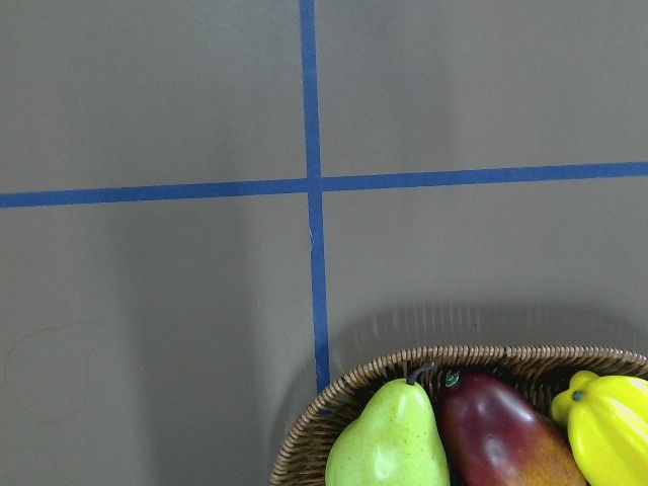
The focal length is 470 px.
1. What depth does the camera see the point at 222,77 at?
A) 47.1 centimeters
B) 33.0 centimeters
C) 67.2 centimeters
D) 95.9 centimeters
B
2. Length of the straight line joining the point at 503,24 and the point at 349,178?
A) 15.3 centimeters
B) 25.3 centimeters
A
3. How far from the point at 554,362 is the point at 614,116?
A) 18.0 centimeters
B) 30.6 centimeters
A
